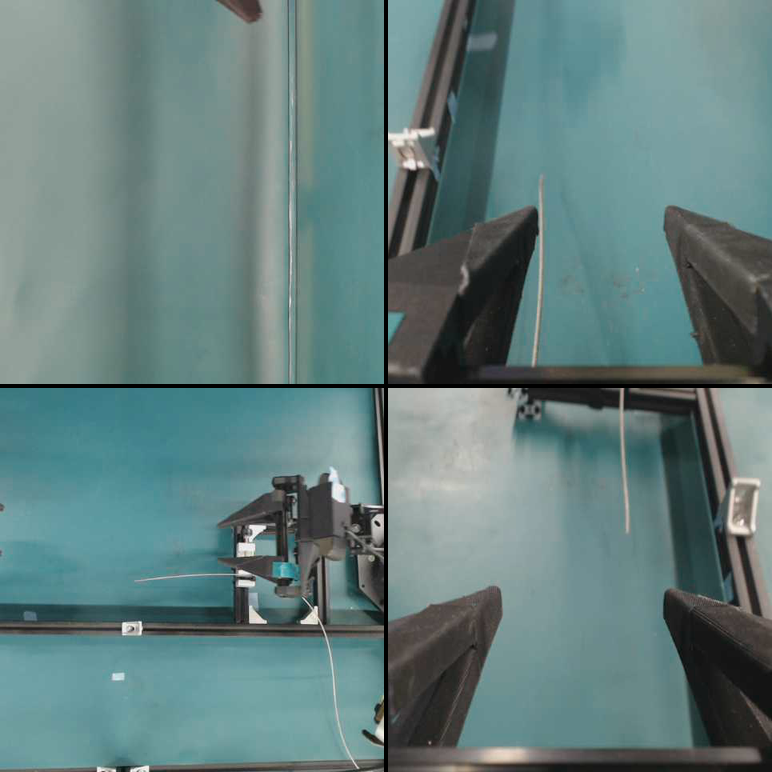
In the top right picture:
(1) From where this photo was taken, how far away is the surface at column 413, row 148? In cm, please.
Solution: 31 centimetres.
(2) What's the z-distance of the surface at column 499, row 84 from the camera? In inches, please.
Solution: 16 inches.
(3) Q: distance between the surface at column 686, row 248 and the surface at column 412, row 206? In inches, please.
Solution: 8 inches.
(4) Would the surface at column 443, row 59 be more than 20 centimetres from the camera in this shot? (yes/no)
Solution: Yes.
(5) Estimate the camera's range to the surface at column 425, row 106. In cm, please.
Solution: 35 centimetres.
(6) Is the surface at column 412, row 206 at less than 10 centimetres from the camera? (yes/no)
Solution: No.
